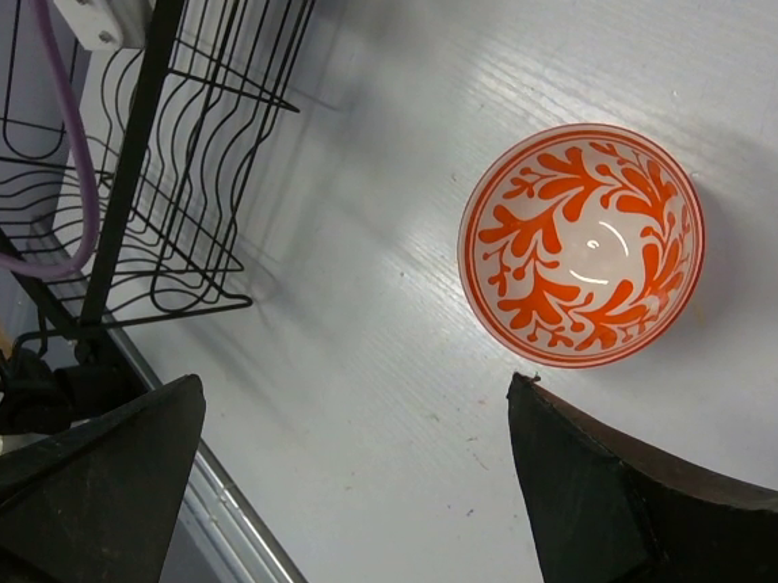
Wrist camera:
[request] I'm wondering whether the patterned bowl is less wide than 5 centimetres.
[reply] no
